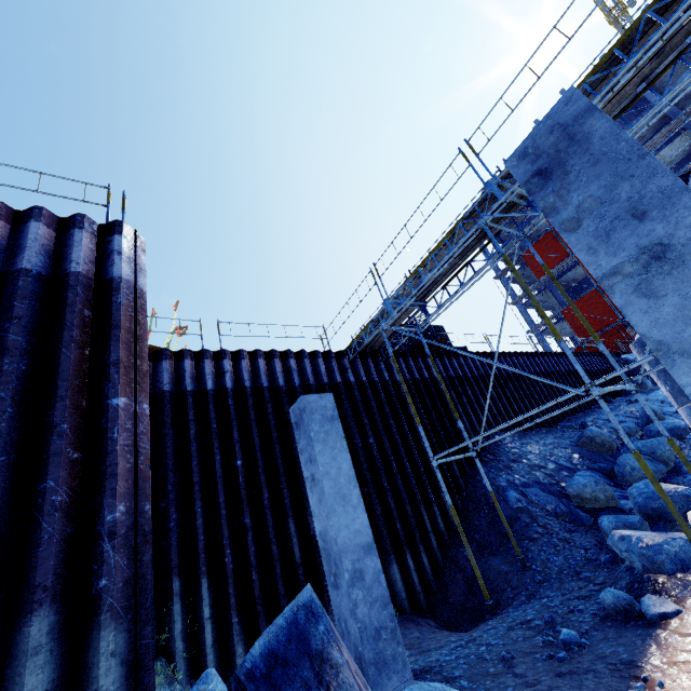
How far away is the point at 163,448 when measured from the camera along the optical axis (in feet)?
25.8

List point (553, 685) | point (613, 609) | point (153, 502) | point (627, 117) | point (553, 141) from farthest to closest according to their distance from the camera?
point (627, 117) → point (153, 502) → point (613, 609) → point (553, 685) → point (553, 141)

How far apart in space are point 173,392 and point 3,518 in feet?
17.9

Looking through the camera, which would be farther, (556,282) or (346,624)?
(556,282)

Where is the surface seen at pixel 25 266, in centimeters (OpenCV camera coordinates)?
(-426, -106, 459)

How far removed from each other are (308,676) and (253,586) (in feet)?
18.6

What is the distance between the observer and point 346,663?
259cm

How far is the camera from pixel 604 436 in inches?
473

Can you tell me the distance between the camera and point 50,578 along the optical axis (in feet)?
10.5

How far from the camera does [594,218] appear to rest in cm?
227

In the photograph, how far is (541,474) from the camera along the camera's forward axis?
11.2m

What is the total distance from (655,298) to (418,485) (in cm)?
982

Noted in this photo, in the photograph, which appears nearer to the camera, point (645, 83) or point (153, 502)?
point (153, 502)

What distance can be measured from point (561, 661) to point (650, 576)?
2.01 meters

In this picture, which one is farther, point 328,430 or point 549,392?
point 549,392

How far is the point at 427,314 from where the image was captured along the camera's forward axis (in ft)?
35.0

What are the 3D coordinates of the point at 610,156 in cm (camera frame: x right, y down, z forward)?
(168, -120, 219)

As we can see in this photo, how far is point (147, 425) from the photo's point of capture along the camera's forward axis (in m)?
4.54

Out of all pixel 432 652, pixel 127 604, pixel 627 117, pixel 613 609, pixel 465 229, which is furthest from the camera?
pixel 627 117

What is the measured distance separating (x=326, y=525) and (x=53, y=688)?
10.3 feet

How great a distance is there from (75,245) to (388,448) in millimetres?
9017

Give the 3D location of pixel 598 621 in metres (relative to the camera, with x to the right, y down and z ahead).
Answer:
(3.74, 4.08, 5.11)

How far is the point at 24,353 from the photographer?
409cm
